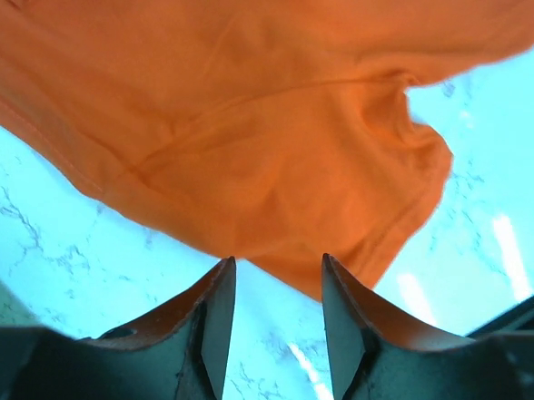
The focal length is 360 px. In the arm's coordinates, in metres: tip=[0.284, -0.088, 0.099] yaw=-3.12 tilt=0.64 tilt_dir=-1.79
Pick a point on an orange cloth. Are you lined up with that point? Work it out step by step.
Orange cloth: at (244, 127)
Spot straight below the gripper: (257, 216)
Error right in the picture ≈ -0.006 m
Error up in the picture ≈ 0.055 m
Picture right, in the arm's axes = (cos(yaw), sin(yaw)) = (cos(-3.12), sin(-3.12)) = (-1.000, -0.022)
Picture up, in the arm's axes = (-sin(yaw), cos(yaw)) = (0.022, -1.000)
Move = error right × picture right + error up × picture up = -0.006 × (-1.000, -0.022) + 0.055 × (0.022, -1.000) = (0.007, -0.055) m
Goal = tip + move = (0.284, -0.088) + (0.007, -0.055) = (0.291, -0.143) m
Distance to move = √(0.007² + (-0.055)²) = 0.055 m
Lined up (within 0.02 m)? 0.055 ≥ 0.02, so no
